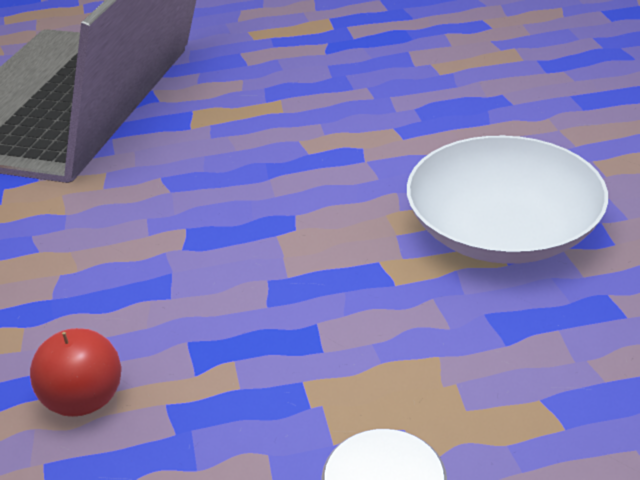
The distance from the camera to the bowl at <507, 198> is 0.88m.
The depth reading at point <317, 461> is 0.66m.
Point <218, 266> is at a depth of 0.84m.
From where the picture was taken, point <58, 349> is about 0.68m away.
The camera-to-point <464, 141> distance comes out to 0.89m.
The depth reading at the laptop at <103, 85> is 0.93m.
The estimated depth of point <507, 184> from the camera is 0.89m.
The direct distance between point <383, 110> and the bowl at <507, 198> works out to 0.21m.
